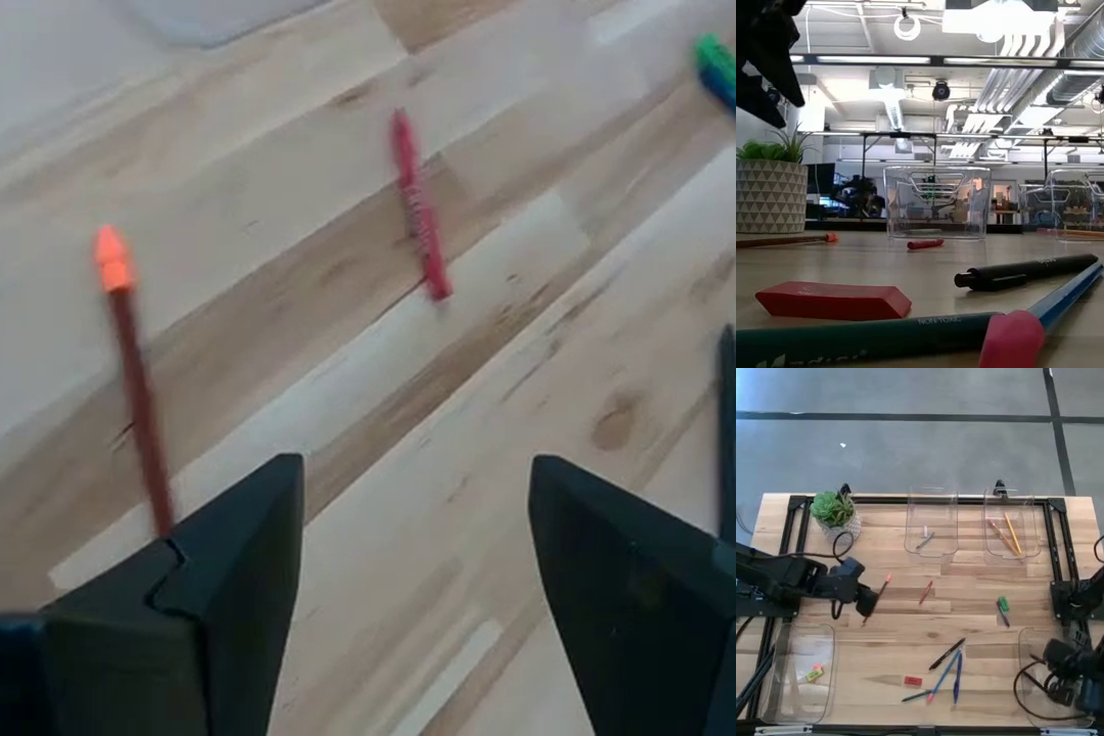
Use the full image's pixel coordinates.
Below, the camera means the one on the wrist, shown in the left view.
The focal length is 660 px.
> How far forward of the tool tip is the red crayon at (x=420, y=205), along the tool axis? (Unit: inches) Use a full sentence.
The approach depth from the fingertips to the red crayon at (x=420, y=205) is about 7.9 inches.
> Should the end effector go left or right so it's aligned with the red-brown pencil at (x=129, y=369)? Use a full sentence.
To center on the red-brown pencil at (x=129, y=369), the arm must translate left.
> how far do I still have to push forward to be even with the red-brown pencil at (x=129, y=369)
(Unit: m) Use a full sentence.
The gripper's remaining advance to be level with the red-brown pencil at (x=129, y=369) is 0.119 meters.
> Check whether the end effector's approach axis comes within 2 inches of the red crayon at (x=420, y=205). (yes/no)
yes
